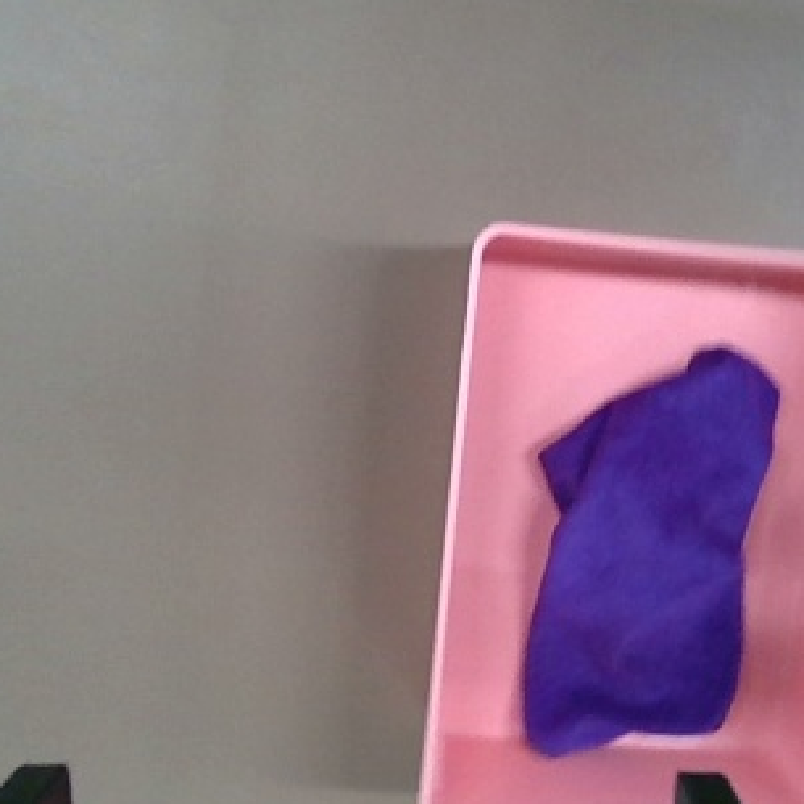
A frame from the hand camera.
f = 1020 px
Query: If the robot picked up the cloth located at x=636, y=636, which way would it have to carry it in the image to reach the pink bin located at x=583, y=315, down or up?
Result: Up
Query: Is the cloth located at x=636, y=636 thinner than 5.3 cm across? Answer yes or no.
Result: No
